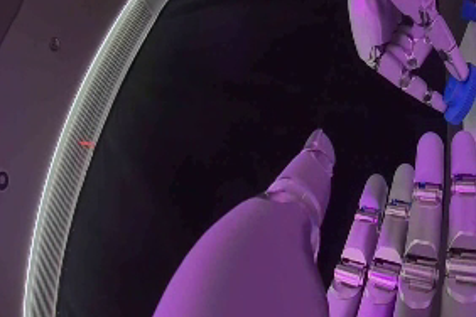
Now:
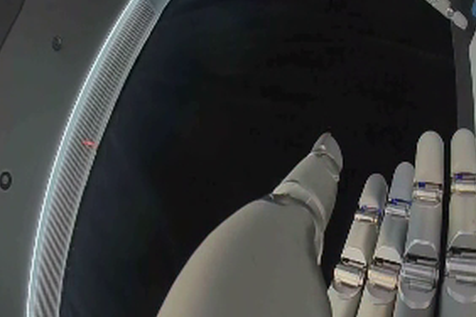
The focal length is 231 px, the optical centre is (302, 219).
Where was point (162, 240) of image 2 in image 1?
[159, 239]
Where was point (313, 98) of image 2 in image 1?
[307, 100]
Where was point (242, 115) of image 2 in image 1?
[238, 116]
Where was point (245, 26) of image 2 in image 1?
[241, 28]
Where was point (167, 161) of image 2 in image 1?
[164, 161]
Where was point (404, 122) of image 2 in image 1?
[396, 122]
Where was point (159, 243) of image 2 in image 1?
[156, 242]
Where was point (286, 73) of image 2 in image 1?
[281, 75]
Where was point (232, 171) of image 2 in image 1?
[228, 170]
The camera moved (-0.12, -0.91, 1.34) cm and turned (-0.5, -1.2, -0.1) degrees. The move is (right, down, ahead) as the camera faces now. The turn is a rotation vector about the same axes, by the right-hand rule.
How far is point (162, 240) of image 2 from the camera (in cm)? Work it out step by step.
In image 1: (159, 239)
Lens distortion: too large to triangulate
Depth ≈ 75.2 cm
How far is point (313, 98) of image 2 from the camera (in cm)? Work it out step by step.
In image 1: (307, 100)
Lens distortion: too large to triangulate
Depth ≈ 69.9 cm
